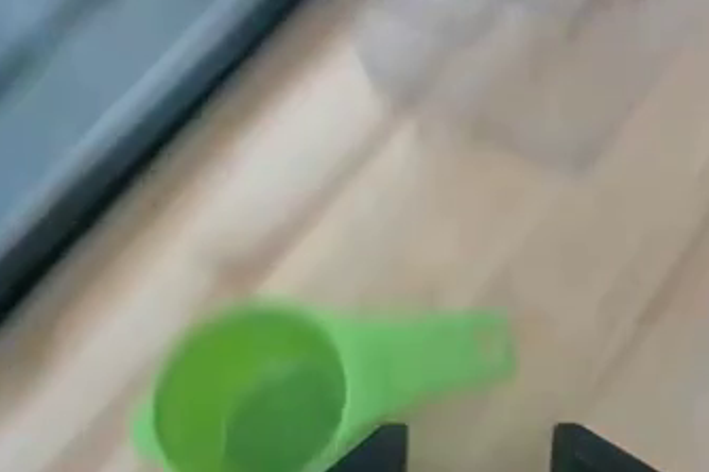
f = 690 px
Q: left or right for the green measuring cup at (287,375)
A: left
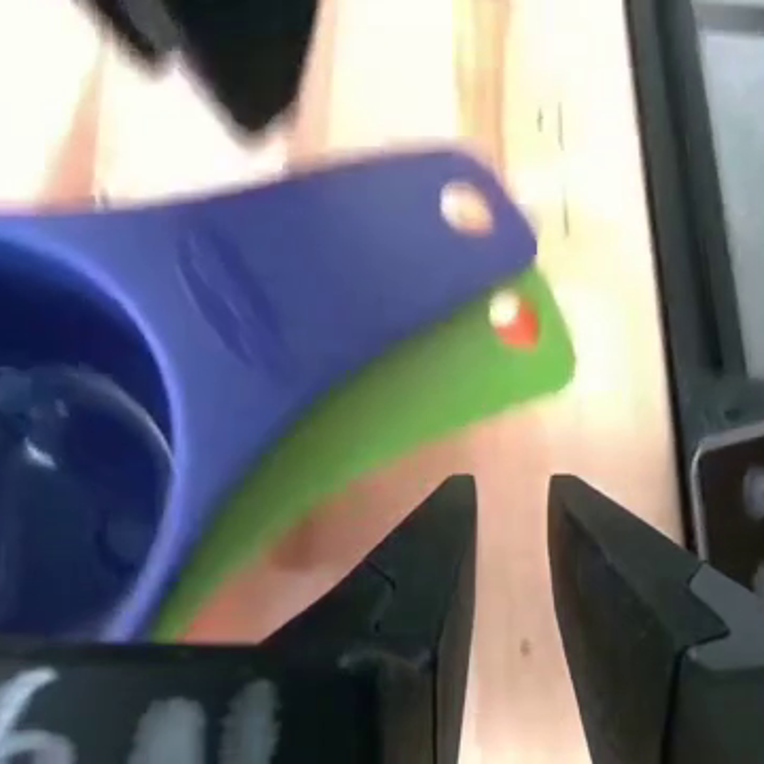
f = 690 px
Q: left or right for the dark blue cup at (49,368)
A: left
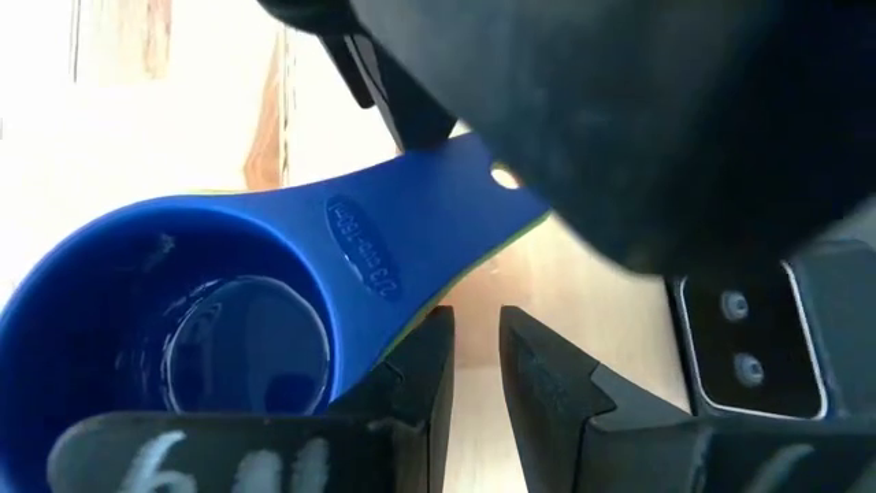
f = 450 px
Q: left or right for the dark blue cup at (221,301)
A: left
